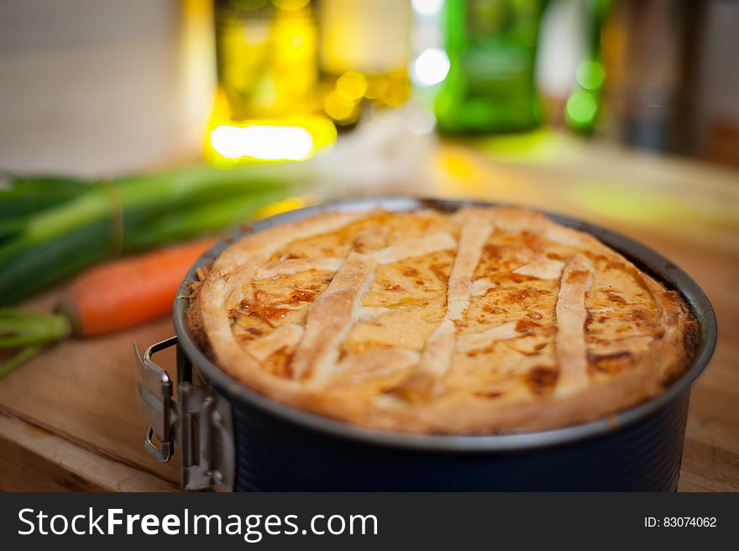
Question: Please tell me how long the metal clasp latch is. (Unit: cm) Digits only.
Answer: 7.1

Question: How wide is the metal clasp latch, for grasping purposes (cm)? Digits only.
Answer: 3.9

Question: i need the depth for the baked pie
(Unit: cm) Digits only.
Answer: 54.3

